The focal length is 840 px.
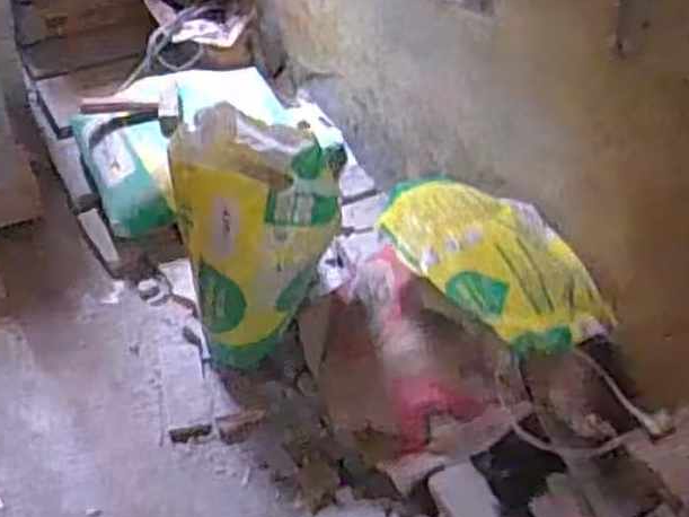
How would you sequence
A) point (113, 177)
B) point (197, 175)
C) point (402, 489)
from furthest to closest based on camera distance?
point (113, 177) > point (402, 489) > point (197, 175)

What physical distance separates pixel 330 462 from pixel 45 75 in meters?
1.27

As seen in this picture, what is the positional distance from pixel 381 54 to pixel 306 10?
0.855ft

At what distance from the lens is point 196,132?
141.0 cm

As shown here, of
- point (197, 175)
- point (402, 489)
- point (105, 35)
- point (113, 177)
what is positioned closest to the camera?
point (197, 175)

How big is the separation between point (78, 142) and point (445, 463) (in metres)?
1.06

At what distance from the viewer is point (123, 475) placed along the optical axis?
155.1 cm

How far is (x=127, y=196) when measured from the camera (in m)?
1.80

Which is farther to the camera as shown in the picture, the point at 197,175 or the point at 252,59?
the point at 252,59

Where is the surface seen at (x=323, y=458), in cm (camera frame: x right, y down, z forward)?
(-4.1, 37.4, 157.8)

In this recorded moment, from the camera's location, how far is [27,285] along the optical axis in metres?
1.81

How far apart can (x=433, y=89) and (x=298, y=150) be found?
47.4 centimetres

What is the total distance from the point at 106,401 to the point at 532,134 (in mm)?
974

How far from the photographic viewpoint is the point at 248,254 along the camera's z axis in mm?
1414

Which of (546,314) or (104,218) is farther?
(104,218)

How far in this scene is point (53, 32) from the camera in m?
2.08

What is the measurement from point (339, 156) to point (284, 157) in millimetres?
694

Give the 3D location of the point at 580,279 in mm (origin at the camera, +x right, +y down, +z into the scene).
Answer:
(399, 35, 1471)

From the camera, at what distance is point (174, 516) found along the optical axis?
152.5cm

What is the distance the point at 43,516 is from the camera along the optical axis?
4.900 feet

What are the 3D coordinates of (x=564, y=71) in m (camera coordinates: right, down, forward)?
(0.370, -0.316, 1.448)

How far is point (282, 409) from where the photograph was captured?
1627 millimetres

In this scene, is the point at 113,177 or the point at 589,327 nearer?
the point at 589,327
